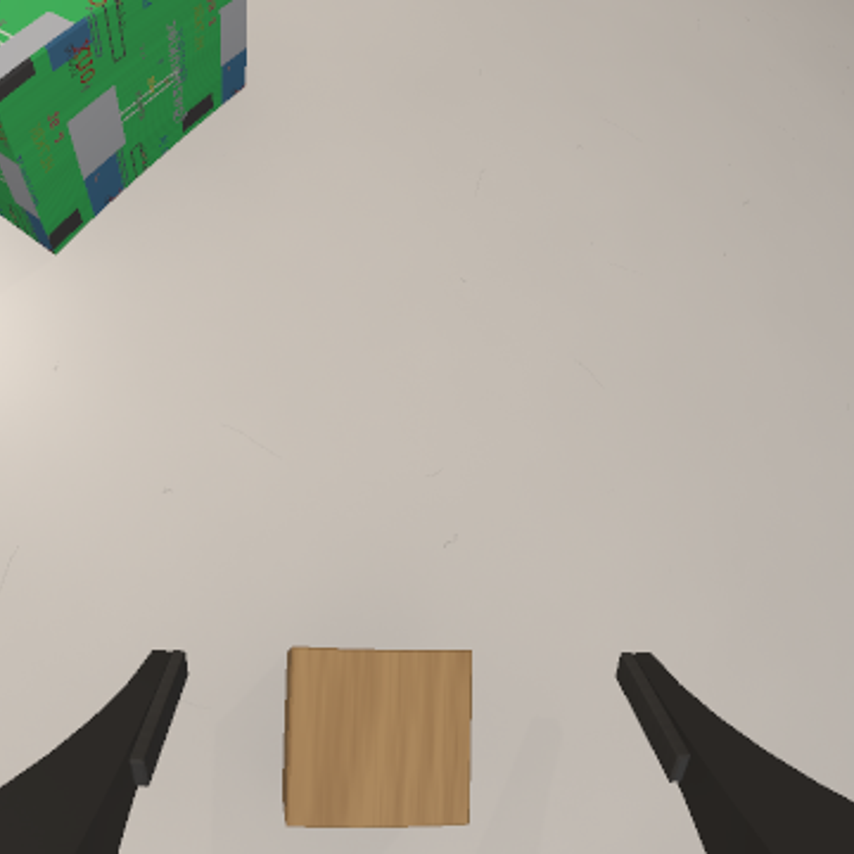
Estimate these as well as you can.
Query: From fingertips to the block at (x=378, y=738), what's the distance? Give it in m.
Result: The Euclidean distance from the gripper fingertips to the block at (x=378, y=738) is 0.019 m.
Query: the box at (x=72, y=96) less than 0.07 m from the end effector fingertips
Result: Nope.
Query: Need the left-right offset of the surface at (x=354, y=613) wrt the fingertips. Give it in m.
Result: The TCP must translate sideways to align with the surface at (x=354, y=613), by 0.010 m left.
Query: where's the surface at (x=423, y=352) from the tool tip, lateral vertical and depth
Give it in m.
Result: The gripper-frame move from the fingertips to the surface at (x=423, y=352) is 0.006 m right, 0.048 m up and 0.056 m forward.
Query: In the end effector's frame, what displacement reaches the surface at (x=563, y=43)? Give it in m.
Result: From the current fingertip position, the surface at (x=563, y=43) is reached by moving 0.062 m right, 0.145 m up and 0.137 m forward.
